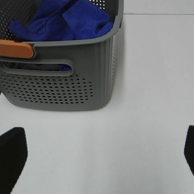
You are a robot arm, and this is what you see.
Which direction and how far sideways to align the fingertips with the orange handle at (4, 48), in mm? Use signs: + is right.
-140
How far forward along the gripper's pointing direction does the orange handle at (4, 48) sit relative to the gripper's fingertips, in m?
0.18
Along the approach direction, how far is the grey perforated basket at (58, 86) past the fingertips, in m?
0.23
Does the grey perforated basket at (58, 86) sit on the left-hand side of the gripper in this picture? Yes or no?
Yes.
